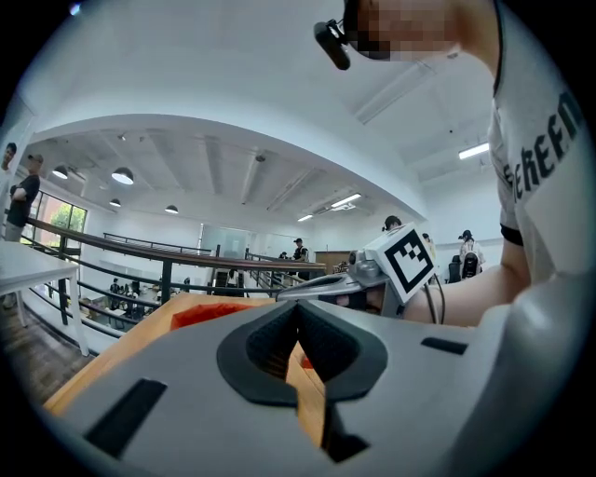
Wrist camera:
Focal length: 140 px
further back: the container at [199, 315] or the point at [244, 110] = The point at [244, 110].
the point at [416, 278]–the container at [199, 315] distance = 1.1 feet.
measured distance the point at [301, 174] to the point at [244, 110] = 9.0 feet.
the point at [416, 278] z-depth = 0.4 feet.
